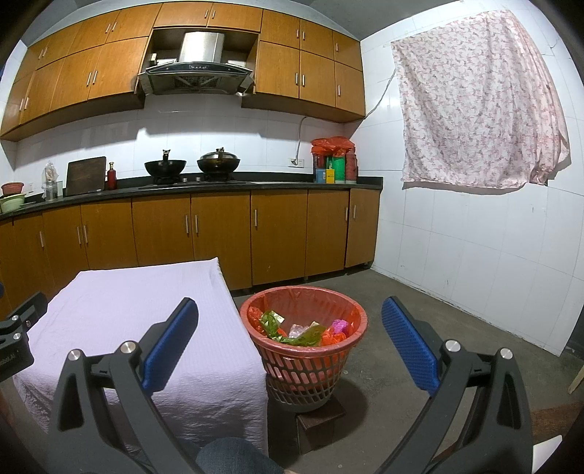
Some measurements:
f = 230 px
the white tiled wall @ (468, 222) camera distance = 4 feet
small dark block visible = yes
lens-to-spot at pixel (209, 153) distance = 5 feet
